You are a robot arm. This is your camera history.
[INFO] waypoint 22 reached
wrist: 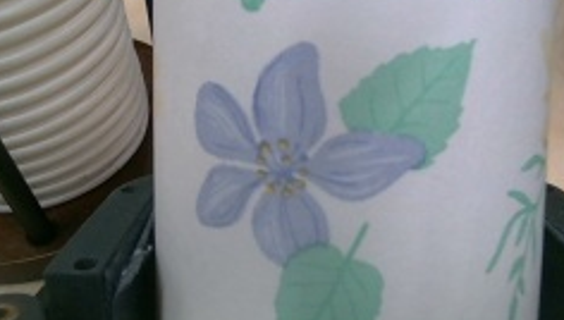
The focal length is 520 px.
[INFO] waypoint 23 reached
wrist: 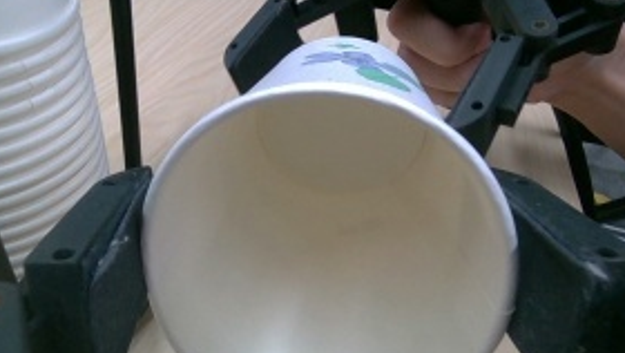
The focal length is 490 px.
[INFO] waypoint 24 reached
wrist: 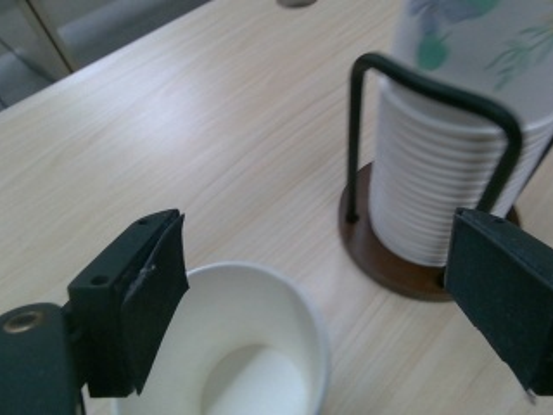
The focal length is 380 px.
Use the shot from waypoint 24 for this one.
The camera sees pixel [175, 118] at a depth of 33cm.
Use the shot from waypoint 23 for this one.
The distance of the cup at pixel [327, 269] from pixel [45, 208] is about 9cm.
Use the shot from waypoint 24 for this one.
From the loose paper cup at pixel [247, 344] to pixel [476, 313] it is 14cm.
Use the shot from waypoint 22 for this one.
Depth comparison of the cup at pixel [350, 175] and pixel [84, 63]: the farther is pixel [84, 63].
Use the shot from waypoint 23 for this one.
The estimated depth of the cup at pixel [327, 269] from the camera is 12cm.
